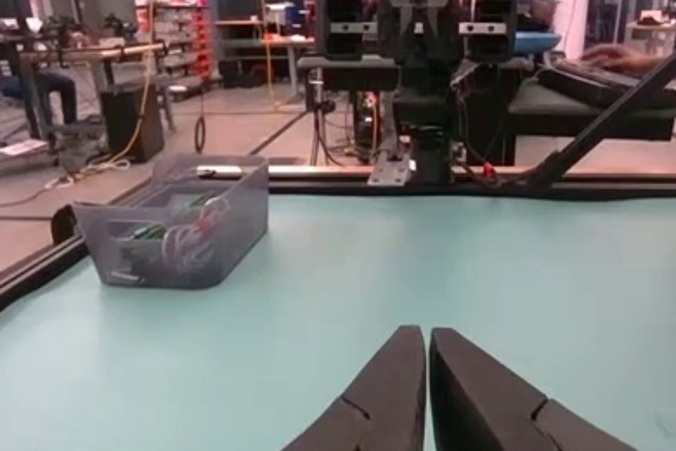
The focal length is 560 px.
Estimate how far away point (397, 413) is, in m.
0.07
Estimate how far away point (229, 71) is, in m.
4.89
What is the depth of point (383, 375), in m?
0.08
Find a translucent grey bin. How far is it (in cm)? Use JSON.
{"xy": [174, 240], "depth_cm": 54.4}
